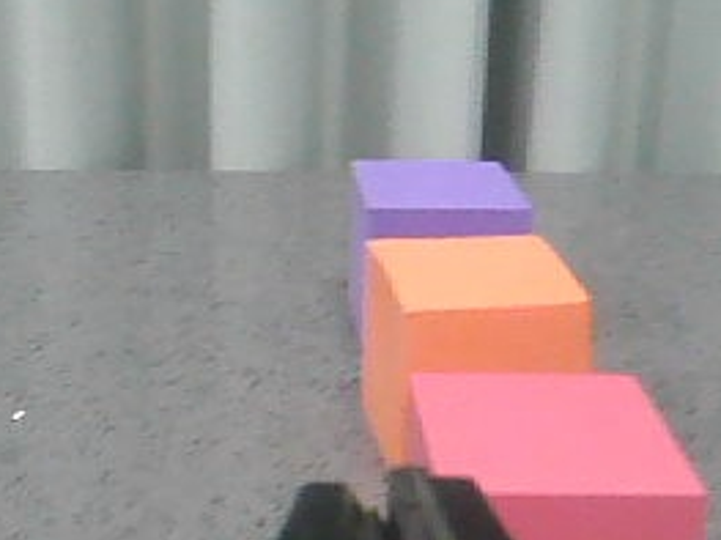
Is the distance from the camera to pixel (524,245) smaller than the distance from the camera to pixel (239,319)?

Yes

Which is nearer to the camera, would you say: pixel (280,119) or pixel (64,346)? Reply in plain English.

Pixel (64,346) is closest.

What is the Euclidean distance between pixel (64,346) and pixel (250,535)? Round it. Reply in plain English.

6 in or so.

